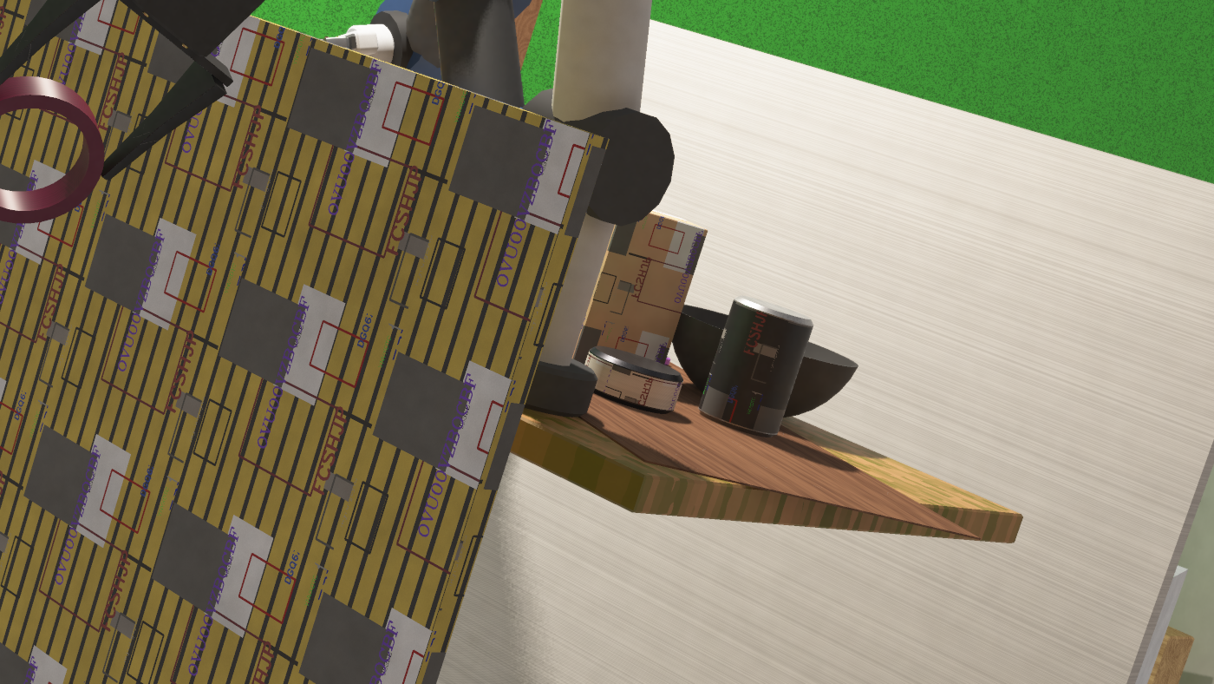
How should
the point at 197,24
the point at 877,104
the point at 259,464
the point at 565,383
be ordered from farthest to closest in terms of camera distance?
the point at 877,104, the point at 565,383, the point at 259,464, the point at 197,24

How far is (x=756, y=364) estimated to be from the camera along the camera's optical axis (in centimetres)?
188.6

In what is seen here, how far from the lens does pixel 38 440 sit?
1.690 m

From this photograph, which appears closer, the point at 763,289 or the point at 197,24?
the point at 197,24

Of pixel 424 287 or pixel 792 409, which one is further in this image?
pixel 792 409

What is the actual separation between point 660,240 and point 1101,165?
0.562 meters

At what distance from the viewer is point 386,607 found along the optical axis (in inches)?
56.38

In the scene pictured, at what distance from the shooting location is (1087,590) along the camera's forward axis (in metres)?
2.246

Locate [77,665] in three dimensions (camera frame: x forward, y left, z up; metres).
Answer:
(1.629, 0.397, -0.242)

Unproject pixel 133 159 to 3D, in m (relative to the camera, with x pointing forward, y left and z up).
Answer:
(1.415, 0.309, 0.119)

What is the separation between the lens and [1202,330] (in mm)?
2199

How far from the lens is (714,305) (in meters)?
2.593

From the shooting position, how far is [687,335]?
202.9 cm

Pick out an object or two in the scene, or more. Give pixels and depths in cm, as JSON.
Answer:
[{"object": "can", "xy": [755, 366], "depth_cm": 188.7}]

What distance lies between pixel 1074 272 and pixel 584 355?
1.972 ft

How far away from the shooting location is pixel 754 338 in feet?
6.186

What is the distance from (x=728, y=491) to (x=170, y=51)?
53.5 cm

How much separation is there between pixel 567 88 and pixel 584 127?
34mm
